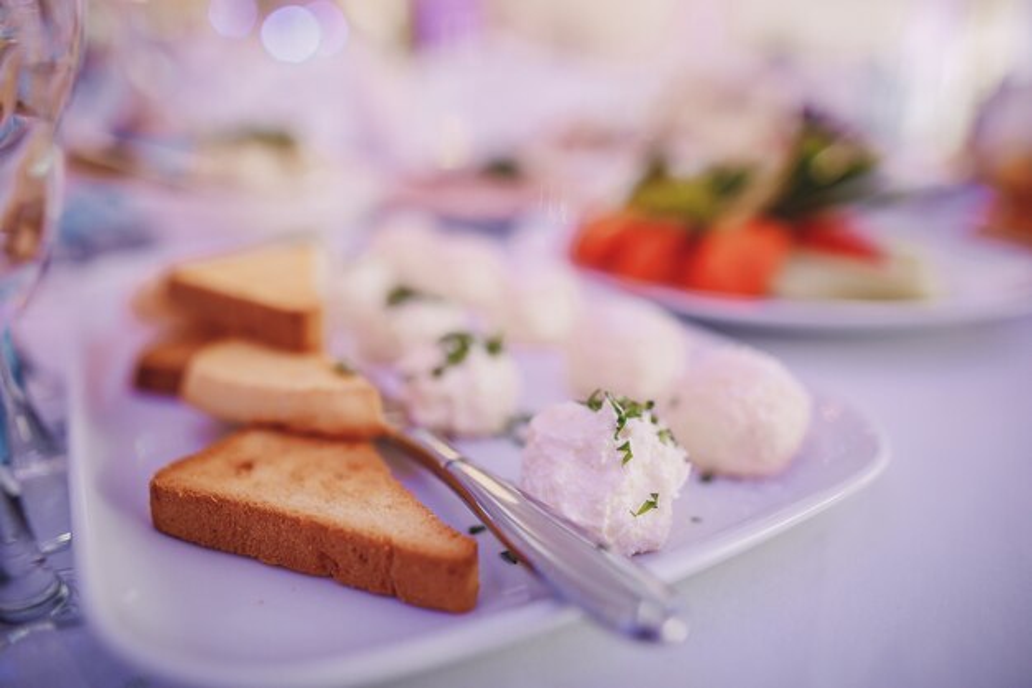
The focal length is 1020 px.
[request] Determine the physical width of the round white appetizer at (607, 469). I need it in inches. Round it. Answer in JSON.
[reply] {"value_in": 2}
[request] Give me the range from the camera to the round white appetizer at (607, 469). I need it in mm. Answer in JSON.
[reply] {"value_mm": 323}
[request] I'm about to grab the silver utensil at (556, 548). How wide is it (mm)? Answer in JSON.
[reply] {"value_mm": 17}
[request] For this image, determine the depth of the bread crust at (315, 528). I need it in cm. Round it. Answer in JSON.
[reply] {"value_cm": 32}
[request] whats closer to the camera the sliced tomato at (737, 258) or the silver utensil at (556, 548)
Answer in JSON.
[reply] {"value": "silver utensil"}
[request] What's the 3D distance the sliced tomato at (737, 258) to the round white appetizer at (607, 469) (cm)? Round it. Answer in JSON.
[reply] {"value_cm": 26}
